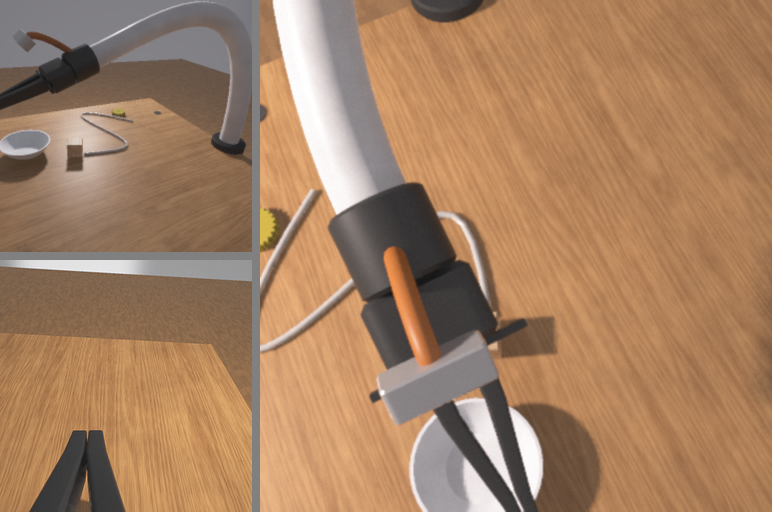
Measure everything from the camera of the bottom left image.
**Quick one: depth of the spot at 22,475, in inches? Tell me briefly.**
From the viewpoint of this photo, the spot at 22,475 is 9.7 in away.

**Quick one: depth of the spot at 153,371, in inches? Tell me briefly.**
From the viewpoint of this photo, the spot at 153,371 is 16.3 in away.

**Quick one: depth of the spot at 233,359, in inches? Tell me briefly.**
From the viewpoint of this photo, the spot at 233,359 is 85.4 in away.

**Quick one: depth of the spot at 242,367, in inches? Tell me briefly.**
From the viewpoint of this photo, the spot at 242,367 is 82.0 in away.

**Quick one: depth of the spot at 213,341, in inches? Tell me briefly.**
From the viewpoint of this photo, the spot at 213,341 is 94.4 in away.

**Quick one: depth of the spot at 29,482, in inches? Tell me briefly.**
From the viewpoint of this photo, the spot at 29,482 is 9.5 in away.

